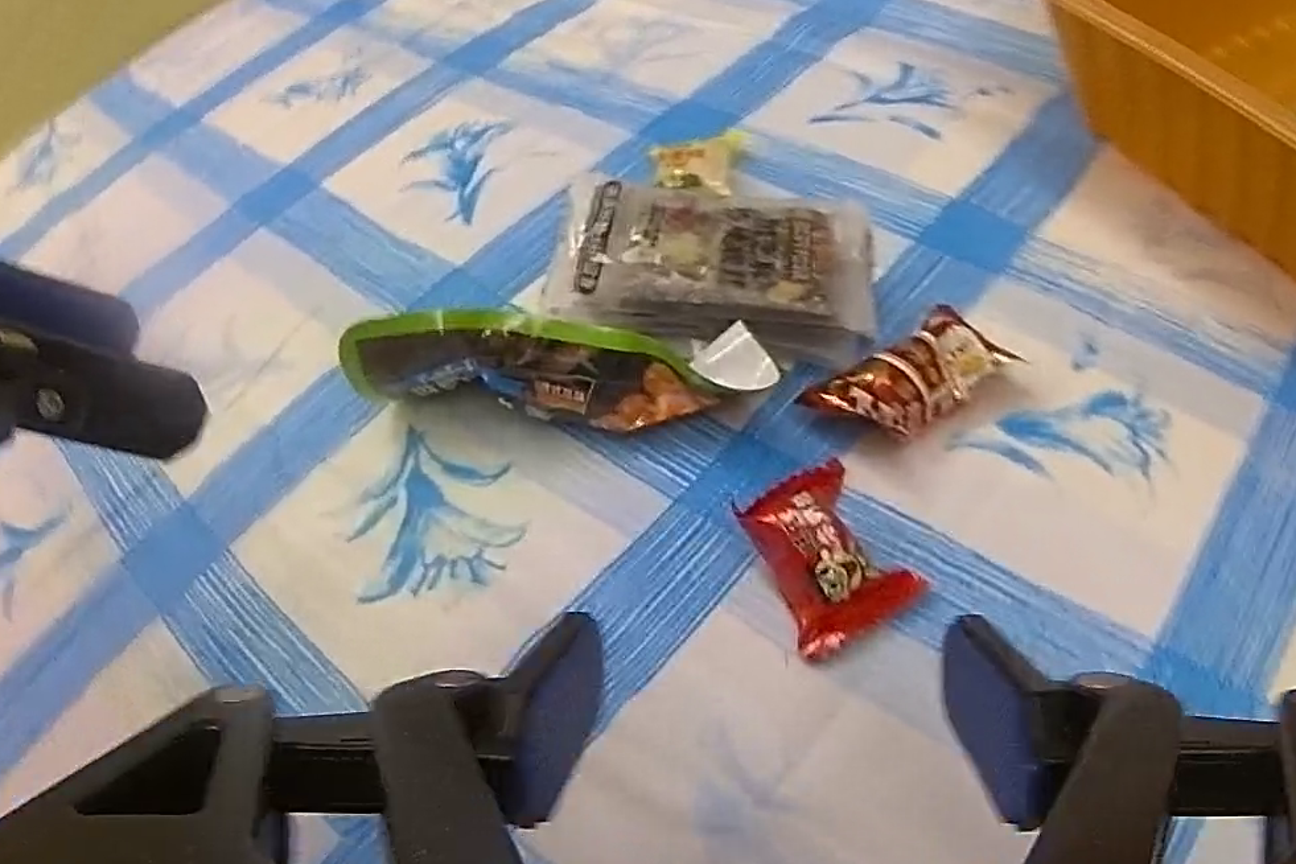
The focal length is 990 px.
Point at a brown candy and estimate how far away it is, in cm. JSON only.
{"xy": [912, 370], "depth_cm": 24.1}
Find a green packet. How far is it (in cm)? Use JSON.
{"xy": [535, 370], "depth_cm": 24.1}
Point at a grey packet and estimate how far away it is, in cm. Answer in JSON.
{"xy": [721, 266], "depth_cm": 25.1}
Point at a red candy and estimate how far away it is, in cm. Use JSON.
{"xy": [826, 576], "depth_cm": 20.6}
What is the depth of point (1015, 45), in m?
0.366
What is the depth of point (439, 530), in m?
0.239
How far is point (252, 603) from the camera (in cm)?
22.7
